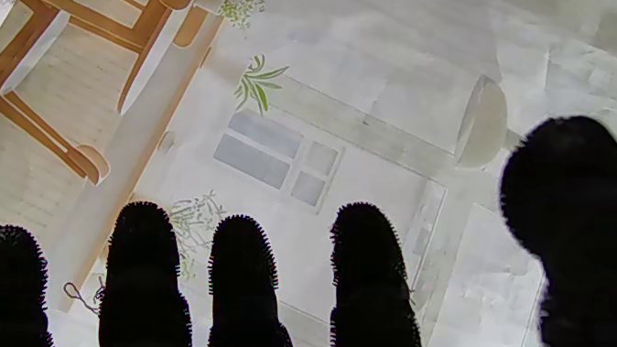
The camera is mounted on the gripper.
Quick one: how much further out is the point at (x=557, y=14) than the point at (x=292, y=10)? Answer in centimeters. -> 12.1 centimetres
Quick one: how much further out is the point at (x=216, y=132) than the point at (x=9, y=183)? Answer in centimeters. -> 9.7 centimetres
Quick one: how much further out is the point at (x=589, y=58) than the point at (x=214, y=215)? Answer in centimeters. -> 19.6 centimetres
